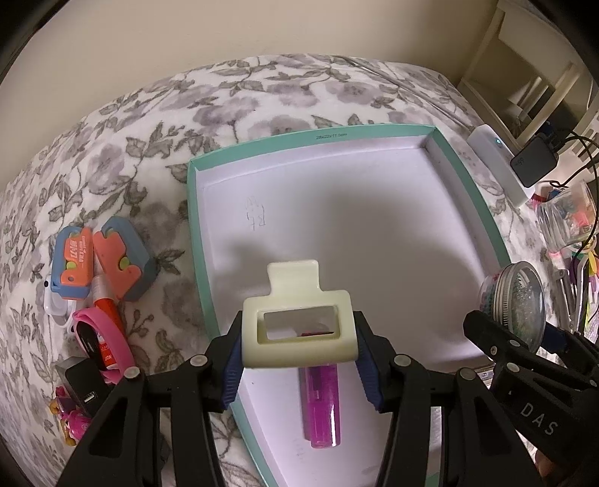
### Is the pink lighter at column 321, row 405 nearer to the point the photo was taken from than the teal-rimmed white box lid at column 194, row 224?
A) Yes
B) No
A

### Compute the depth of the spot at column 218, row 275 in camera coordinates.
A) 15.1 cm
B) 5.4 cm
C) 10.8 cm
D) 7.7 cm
A

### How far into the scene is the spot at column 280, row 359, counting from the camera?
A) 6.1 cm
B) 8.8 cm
B

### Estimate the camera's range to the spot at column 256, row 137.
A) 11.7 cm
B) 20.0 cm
B

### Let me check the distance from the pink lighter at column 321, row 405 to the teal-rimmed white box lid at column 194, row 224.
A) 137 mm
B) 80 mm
A

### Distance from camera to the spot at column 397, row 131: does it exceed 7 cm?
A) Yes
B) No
A

